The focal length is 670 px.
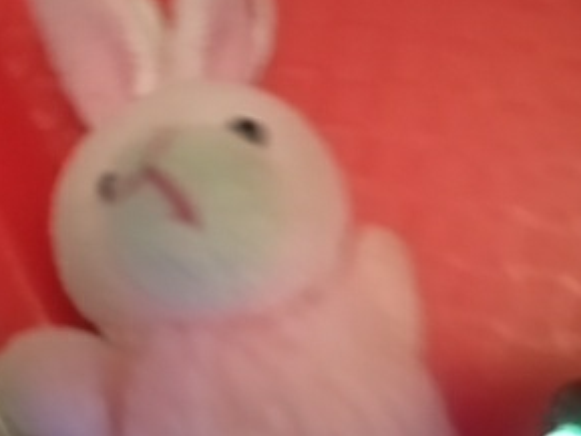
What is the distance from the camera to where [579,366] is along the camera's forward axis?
0.093 metres

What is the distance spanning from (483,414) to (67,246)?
0.062m

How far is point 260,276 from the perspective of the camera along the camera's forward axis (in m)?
0.070

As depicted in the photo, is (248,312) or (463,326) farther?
(463,326)

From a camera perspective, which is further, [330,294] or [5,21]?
[5,21]

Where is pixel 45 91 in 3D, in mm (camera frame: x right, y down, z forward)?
(-41, -21, 110)

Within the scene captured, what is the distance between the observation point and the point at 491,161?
0.102m

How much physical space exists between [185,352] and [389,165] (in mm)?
48

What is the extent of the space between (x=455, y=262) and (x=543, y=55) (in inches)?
1.39

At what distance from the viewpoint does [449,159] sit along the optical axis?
10.2 centimetres

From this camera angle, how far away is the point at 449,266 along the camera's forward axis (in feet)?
0.324

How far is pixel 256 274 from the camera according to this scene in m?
0.070

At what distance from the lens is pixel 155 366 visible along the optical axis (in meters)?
0.069

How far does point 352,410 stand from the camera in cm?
6.9

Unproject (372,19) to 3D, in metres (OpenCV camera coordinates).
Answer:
(0.013, -0.032, 0.109)

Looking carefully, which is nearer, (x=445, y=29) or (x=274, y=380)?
(x=274, y=380)

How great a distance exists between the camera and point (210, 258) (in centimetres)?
6.9

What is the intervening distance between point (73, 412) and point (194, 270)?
0.019 meters

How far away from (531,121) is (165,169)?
61 mm

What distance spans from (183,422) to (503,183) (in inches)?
2.38

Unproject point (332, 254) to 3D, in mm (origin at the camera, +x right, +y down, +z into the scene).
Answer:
(5, 4, 77)
